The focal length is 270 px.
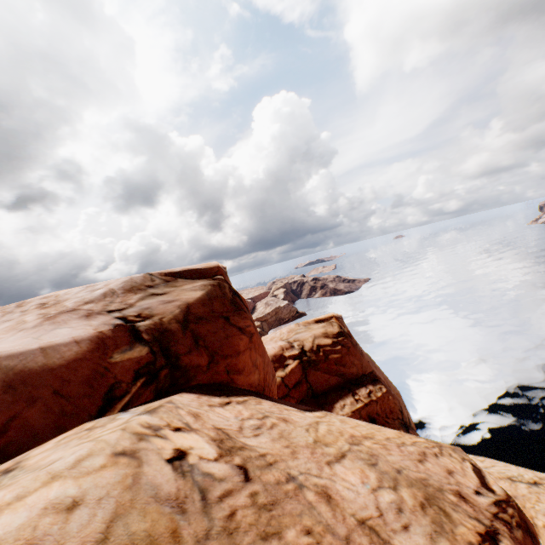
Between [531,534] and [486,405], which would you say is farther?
[486,405]

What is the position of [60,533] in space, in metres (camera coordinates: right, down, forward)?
(-2.13, 2.61, 2.73)

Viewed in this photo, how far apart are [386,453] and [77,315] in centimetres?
885

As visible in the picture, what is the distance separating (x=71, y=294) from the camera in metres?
9.34

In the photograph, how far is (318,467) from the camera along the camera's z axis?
16.8ft

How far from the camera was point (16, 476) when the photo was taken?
351 cm

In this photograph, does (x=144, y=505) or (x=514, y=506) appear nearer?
(x=144, y=505)

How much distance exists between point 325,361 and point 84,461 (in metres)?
21.8

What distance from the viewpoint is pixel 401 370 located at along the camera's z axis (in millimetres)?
50906

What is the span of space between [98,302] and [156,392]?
3906 mm

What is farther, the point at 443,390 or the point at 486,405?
the point at 443,390

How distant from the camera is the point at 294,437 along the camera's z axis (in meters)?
5.95

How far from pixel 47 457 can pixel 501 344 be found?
6614 cm

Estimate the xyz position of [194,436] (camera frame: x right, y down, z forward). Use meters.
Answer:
(-1.42, 2.98, 4.95)

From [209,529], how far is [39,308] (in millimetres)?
8512

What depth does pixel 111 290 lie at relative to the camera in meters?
9.42

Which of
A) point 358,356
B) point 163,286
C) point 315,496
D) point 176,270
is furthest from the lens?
point 358,356

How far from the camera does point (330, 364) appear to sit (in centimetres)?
2356

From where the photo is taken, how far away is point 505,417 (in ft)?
113

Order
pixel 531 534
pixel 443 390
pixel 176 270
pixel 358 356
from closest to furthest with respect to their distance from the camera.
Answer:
pixel 531 534
pixel 176 270
pixel 358 356
pixel 443 390

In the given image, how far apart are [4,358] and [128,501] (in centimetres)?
429

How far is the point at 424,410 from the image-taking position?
39469mm

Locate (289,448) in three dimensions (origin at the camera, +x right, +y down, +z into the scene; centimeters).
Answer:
(33, 352, 546)
